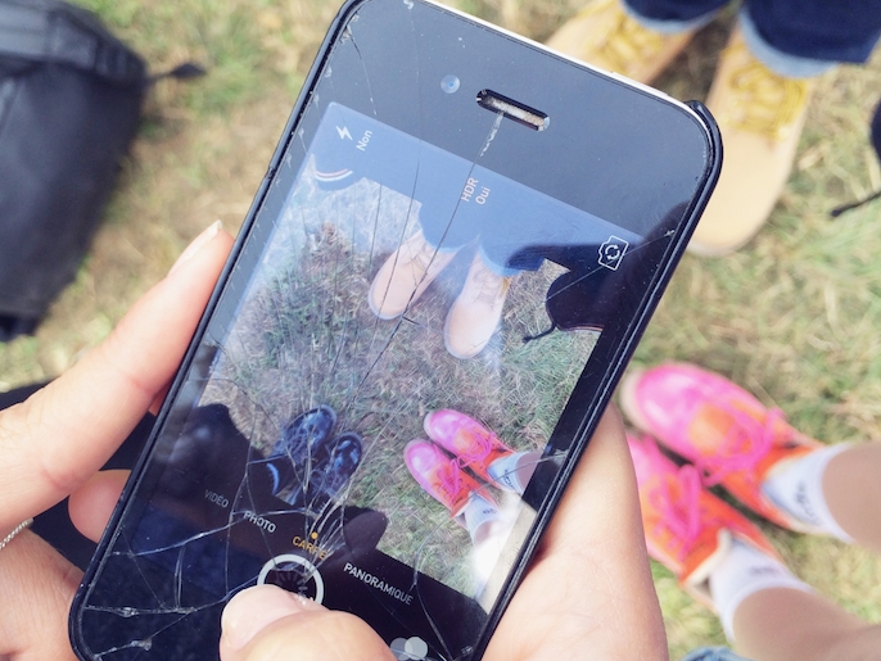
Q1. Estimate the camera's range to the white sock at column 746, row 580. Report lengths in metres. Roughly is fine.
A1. The white sock at column 746, row 580 sits about 0.85 m away.

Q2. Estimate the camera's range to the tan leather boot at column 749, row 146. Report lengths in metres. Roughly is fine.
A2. The tan leather boot at column 749, row 146 sits about 0.88 m away.

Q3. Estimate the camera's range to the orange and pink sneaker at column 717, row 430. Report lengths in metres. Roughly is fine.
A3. The orange and pink sneaker at column 717, row 430 sits about 0.90 m away.

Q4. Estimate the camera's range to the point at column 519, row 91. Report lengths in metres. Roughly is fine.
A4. The point at column 519, row 91 sits about 0.53 m away.

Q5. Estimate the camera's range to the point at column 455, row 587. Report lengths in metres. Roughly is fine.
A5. The point at column 455, row 587 sits about 0.55 m away.

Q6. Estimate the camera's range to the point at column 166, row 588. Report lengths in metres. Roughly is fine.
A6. The point at column 166, row 588 sits about 0.56 m away.

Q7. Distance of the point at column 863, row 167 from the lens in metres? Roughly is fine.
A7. Maybe 0.91 m.

